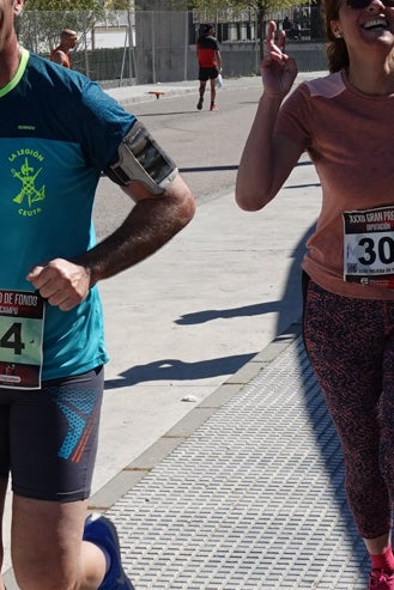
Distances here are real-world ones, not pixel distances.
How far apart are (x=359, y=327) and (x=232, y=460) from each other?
2.35m

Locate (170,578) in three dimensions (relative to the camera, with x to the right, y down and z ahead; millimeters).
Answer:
(-84, 909, 5187)

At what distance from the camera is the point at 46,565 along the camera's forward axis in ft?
12.3

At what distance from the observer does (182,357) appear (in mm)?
8900

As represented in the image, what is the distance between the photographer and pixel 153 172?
12.2ft

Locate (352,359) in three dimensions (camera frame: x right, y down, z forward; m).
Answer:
(0.42, 0.18, 4.38)

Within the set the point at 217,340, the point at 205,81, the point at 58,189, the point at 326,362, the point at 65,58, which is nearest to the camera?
the point at 58,189

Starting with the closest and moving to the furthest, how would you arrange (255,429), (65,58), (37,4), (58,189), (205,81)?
(58,189), (255,429), (65,58), (205,81), (37,4)

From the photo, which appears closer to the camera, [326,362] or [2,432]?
[2,432]

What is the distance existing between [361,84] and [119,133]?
944 millimetres

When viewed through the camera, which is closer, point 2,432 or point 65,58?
point 2,432

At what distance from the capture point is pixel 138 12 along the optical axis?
4507 cm

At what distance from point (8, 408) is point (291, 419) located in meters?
3.62

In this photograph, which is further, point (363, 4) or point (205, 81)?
point (205, 81)

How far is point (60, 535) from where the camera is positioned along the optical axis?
3.74 meters

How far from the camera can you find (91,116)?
12.0ft

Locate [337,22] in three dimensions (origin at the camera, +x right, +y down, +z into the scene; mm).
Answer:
(376, -733, 4345)

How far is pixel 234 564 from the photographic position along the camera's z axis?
17.4 ft

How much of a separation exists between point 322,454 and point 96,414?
2.98 m

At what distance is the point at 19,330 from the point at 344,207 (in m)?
1.14

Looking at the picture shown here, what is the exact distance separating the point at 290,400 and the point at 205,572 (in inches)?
96.6

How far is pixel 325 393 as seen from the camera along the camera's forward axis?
4.51 metres

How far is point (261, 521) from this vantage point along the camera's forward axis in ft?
18.9
